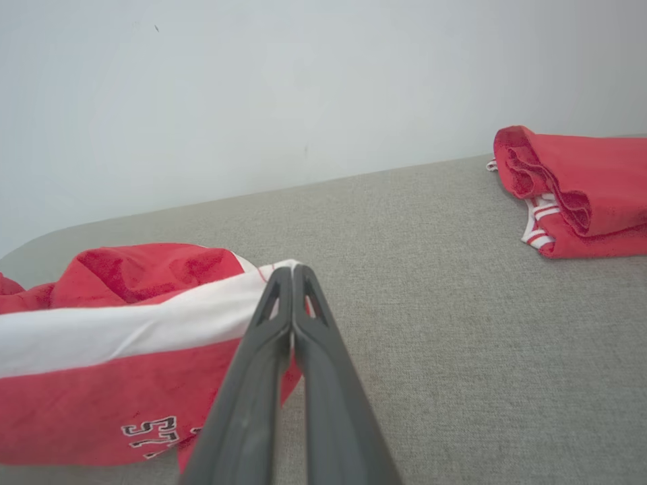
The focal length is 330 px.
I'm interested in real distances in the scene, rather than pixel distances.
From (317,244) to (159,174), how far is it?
20.59 inches

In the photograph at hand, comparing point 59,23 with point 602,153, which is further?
point 59,23

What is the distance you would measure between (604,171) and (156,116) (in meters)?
0.664

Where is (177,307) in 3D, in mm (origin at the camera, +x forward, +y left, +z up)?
(132, 60, -27)

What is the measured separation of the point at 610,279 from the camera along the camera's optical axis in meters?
0.216

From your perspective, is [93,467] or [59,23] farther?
[59,23]

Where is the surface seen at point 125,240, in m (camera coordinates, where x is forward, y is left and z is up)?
(0.425, 0.262, 0.004)

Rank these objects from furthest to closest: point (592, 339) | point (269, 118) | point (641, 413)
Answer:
point (269, 118) → point (592, 339) → point (641, 413)

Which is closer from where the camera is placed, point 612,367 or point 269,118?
point 612,367

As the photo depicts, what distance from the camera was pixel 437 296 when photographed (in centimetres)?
23.4

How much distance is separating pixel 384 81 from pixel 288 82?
15.5 centimetres

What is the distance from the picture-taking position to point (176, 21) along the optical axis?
0.535 meters

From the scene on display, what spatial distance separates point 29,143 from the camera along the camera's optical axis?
0.693m

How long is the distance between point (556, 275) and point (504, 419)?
113 millimetres

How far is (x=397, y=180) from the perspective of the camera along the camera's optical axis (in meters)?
0.408

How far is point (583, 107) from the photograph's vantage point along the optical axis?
0.522 meters

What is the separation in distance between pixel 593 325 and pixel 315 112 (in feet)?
1.647

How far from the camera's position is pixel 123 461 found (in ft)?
0.537

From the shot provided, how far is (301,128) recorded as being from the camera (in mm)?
598

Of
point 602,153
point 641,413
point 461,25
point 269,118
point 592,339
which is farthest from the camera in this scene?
point 269,118

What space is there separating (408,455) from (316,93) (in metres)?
0.539

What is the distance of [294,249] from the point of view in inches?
12.49

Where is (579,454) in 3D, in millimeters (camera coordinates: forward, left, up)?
(145, -117, -96)
